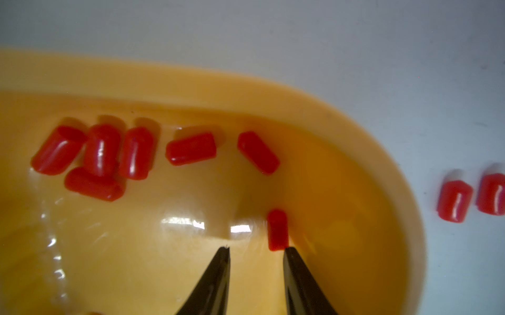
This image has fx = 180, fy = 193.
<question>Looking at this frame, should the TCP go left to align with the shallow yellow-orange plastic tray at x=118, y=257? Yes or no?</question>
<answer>yes</answer>
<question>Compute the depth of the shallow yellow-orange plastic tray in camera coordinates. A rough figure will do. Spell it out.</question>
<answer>eleven centimetres</answer>
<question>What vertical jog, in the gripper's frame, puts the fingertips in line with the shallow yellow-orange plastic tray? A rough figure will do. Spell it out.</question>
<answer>down by one centimetre</answer>
